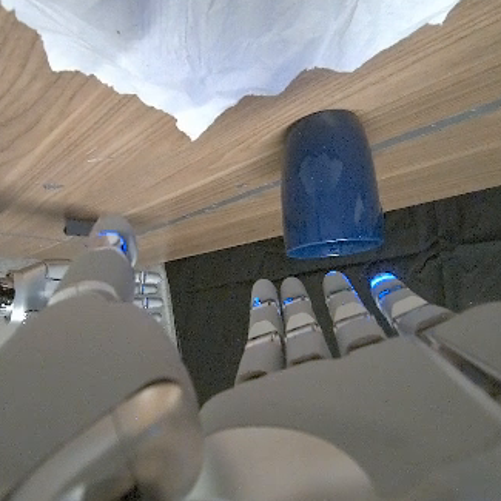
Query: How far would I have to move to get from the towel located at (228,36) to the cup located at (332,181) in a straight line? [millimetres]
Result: ~131 mm
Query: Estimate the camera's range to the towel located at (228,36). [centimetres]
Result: ~20 cm
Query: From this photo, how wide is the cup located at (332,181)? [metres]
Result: ~0.08 m
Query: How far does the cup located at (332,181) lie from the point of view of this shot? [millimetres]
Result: ~279 mm
